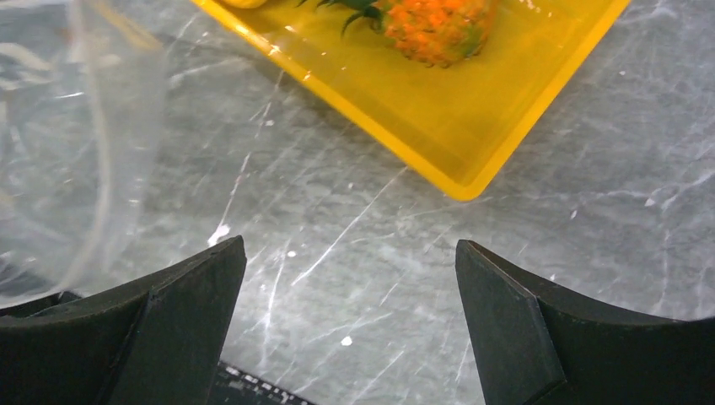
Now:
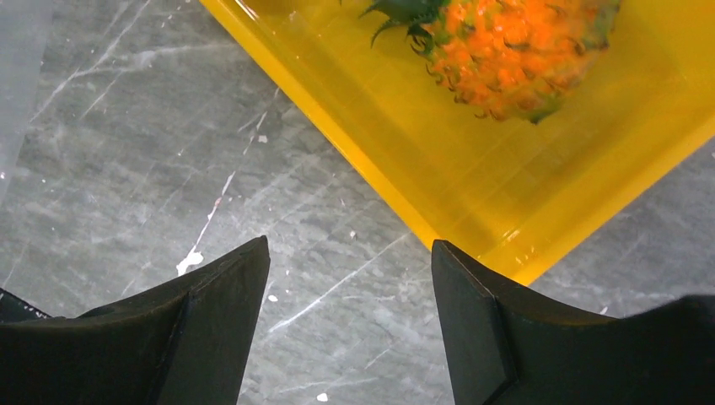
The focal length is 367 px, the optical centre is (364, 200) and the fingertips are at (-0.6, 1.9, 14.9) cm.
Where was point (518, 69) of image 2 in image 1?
[440, 11]
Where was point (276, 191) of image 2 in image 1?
[284, 162]
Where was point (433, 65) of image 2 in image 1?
[386, 31]
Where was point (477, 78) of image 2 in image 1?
[417, 29]
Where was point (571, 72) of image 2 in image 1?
[476, 6]
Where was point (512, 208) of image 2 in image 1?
[476, 143]
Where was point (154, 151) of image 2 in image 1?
[185, 148]
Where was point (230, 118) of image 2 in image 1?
[243, 112]
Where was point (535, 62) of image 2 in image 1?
[451, 3]
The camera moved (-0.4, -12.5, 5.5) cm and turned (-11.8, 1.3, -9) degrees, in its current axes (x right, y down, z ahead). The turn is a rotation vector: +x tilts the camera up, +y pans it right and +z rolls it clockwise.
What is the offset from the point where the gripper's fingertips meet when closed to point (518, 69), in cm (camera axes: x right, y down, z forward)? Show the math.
Same point in image 1: (440, 11)
Lens distortion: small
Without the rotation = (440, 11) rotated by (11.8, -1.3, 9) degrees = (480, -79)
Disparity in y = -79 − 69 = -148 px
Pixels from centre = -79 − 200 = -279 px
Depth = (focal length × move down − pixels from centre × move ahead) / disparity = (367 × (-12.5) − (-279) × 5.5) / (-148) = (-4587.5 − (-1534.5)) / (-148) = -3053 / (-148) = 20.6 cm
Right of the camera ≈ 8.8 cm
Down from the camera ≈ -7.5 cm
Offset = (right, down, depth) − fingertips = (8.8, -7.5, 20.6) − (-0.6, 1.9, 14.9) = (9.4, -9.4, 5.7) cm
Is that point where the fingertips would close? no
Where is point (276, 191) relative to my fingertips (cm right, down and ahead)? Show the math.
Same point in image 1: (284, 162)
Lens distortion: small
Without the rotation = (284, 162) rotated by (11.8, -1.3, 9) degrees = (285, 69)
Disparity in y = 69 − 191 = -122 px
Pixels from centre = 69 − 200 = -131 px
Depth = (focal length × move down − pixels from centre × move ahead) / disparity = (367 × (-12.5) − (-131) × 5.5) / (-122) = (-4587.5 − (-720.5)) / (-122) = -3867 / (-122) = 31.7 cm
Right of the camera = (x − centre x) × depth / focal length = (276 − 364) × 31.7 / 367 = -7.6 cm
Down from the camera = (y − centre y) × depth / focal length = (191 − 200) × 31.7 / 367 = -0.8 cm
Offset = (right, down, depth) − fingertips = (-7.6, -0.8, 31.7) − (-0.6, 1.9, 14.9) = (-7.0, -2.7, 16.8) cm
Is that point where the fingertips would close? no
